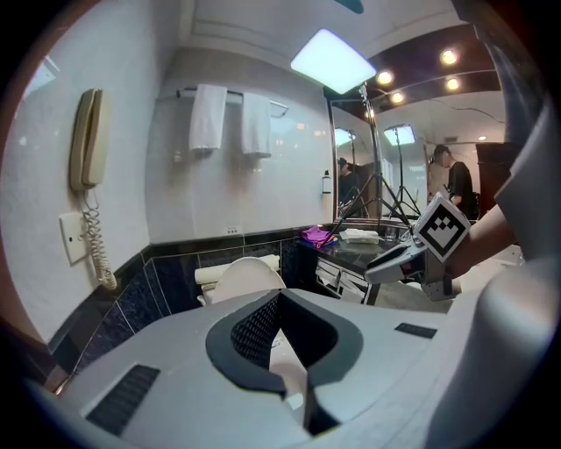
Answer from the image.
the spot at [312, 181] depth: 859 millimetres
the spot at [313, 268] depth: 749 millimetres
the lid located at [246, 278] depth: 515 millimetres
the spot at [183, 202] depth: 529 millimetres
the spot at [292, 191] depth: 794 millimetres
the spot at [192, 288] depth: 582 millimetres
